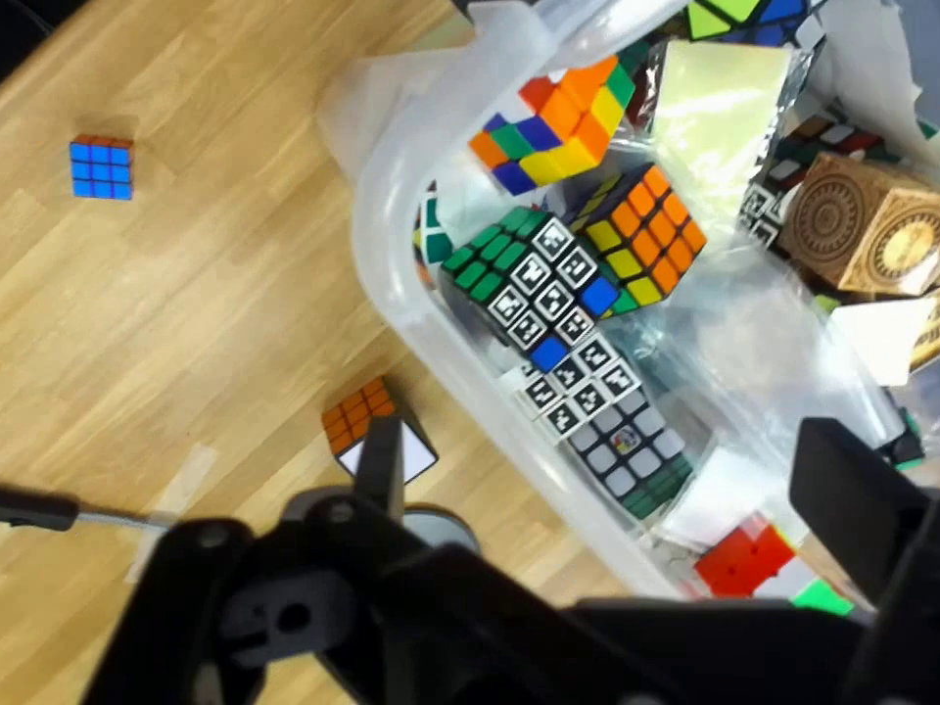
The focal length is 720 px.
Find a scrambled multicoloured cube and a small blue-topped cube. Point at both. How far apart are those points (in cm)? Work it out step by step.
Scrambled multicoloured cube: at (542, 140), depth ≈ 33.1 cm
Small blue-topped cube: at (99, 153), depth ≈ 40.6 cm
Offset across the image ≈ 24.3 cm
Depth offset = 40.6 − 33.1 = 7.5 cm
Distance = √(offset across the image² + depth offset²) = √(24.3² + 7.5²) = 25.4 cm
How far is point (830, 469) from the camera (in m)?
0.144
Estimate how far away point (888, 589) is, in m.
0.091
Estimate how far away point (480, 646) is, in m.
0.081
